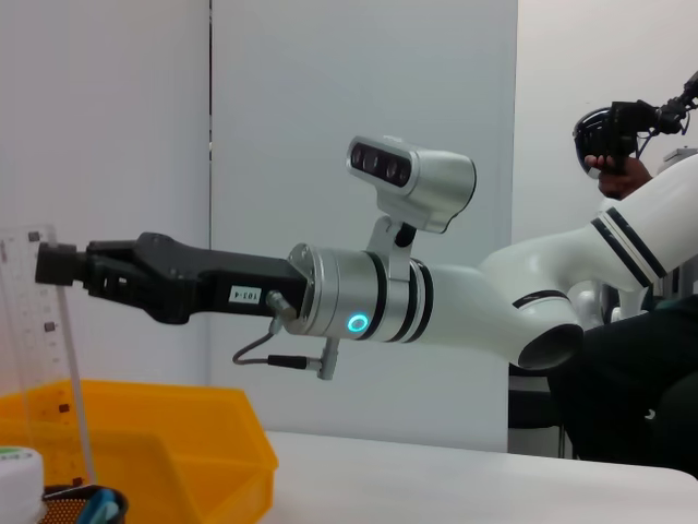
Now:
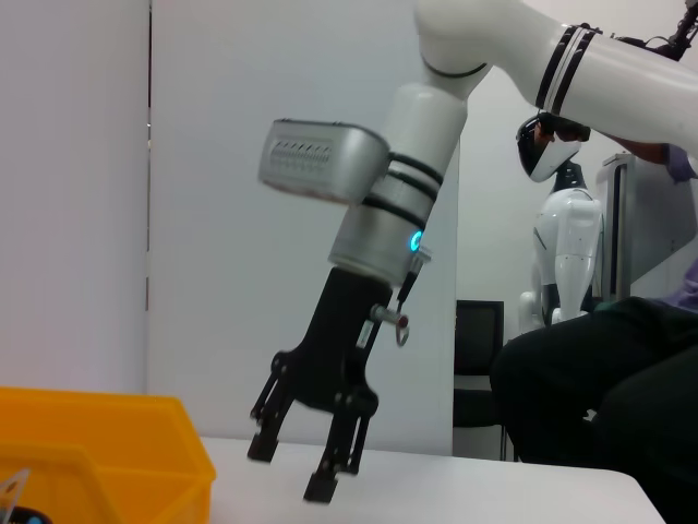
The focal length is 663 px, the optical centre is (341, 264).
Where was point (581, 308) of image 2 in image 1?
[642, 307]
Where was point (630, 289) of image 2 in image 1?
[693, 287]
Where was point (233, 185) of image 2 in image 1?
[290, 188]
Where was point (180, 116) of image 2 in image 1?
[239, 124]
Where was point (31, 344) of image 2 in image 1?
[106, 340]
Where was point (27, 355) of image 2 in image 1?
[103, 350]
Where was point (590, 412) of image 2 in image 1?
[651, 411]
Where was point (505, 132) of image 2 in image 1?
[561, 129]
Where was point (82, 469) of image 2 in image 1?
[157, 453]
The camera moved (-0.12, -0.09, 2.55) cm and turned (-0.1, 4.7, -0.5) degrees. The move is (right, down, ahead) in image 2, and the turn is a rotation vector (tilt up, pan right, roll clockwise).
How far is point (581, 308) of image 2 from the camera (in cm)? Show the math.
Same point in image 1: (642, 307)
Lens distortion: small
Corrected for the turn = (642, 307) rotated by (0.1, -4.7, 0.5) degrees = (578, 307)
Disparity in x = 578 - 581 = -3 px, too small to triangulate
Depth ≈ 190.4 cm
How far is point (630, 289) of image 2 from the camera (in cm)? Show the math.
Same point in image 1: (693, 287)
Lens distortion: small
Corrected for the turn = (693, 287) rotated by (0.1, -4.7, 0.5) degrees = (626, 288)
Disparity in x = 626 - 630 = -4 px, too small to triangulate
Depth ≈ 189.1 cm
